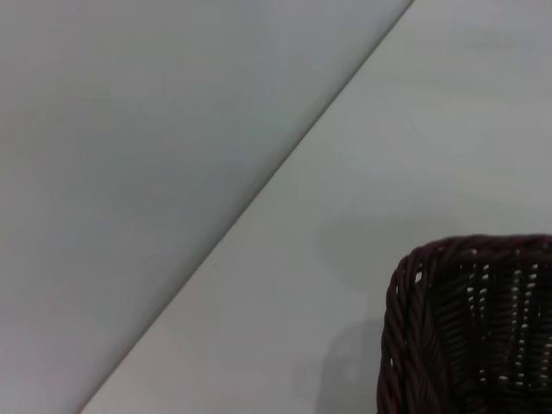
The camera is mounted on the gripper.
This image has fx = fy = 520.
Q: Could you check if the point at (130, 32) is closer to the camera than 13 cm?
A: No.
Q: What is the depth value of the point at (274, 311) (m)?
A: 0.367
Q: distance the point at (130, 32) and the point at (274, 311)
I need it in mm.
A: 202
